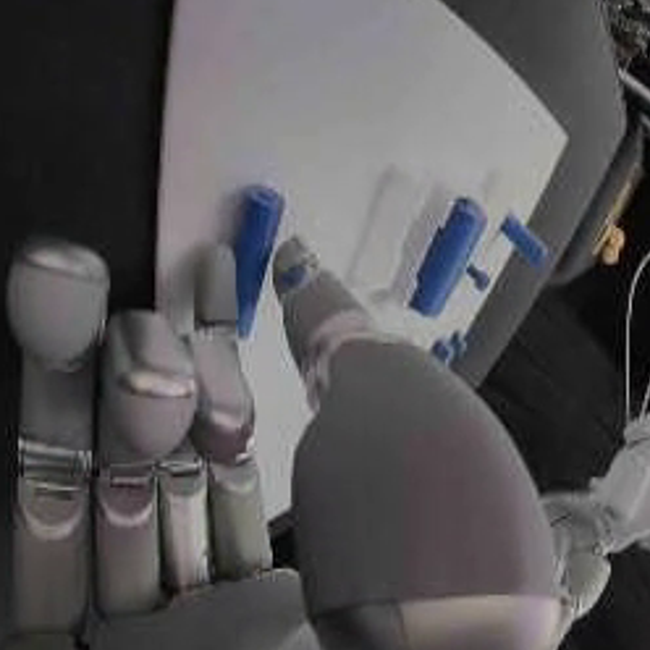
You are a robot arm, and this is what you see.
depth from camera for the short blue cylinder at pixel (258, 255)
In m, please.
~0.121 meters

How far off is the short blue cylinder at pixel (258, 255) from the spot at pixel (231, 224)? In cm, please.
~1.4 centimeters

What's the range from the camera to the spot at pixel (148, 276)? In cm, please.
~11.5 centimeters

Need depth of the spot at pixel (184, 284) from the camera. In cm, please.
~12.1 centimeters

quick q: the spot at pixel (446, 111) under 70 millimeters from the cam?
no

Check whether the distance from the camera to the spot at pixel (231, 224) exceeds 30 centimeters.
no

